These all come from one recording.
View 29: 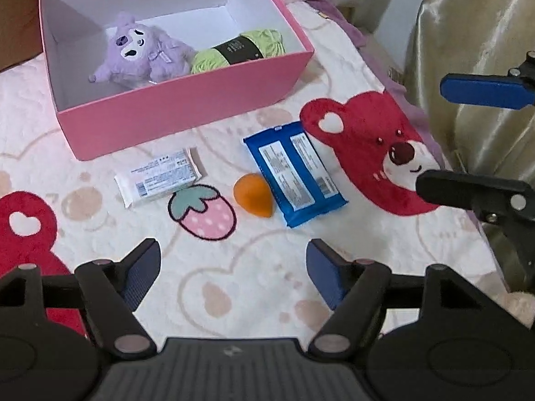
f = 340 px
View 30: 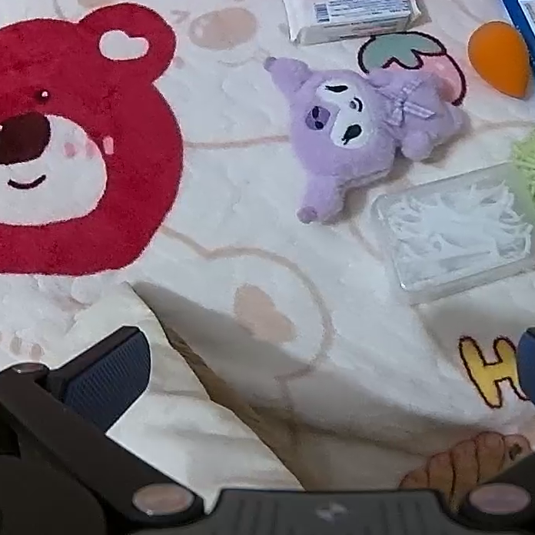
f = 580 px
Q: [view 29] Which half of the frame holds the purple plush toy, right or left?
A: Left
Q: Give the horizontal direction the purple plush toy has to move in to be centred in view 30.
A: Left
